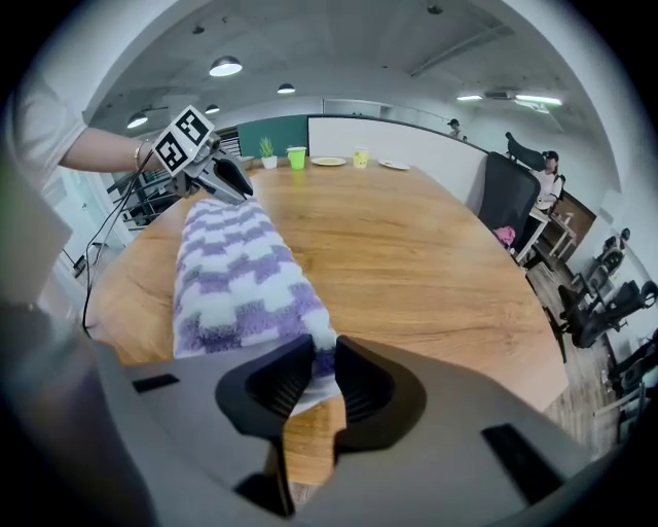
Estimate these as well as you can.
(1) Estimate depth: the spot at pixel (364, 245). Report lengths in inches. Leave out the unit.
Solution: 9.2
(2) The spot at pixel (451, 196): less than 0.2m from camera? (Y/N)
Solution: N.
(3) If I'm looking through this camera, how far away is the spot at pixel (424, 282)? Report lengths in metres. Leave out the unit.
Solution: 0.183
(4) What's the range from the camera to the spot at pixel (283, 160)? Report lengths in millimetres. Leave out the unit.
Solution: 677
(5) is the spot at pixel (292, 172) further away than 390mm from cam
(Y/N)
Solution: Y.
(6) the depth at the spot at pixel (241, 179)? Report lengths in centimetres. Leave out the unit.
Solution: 26.8
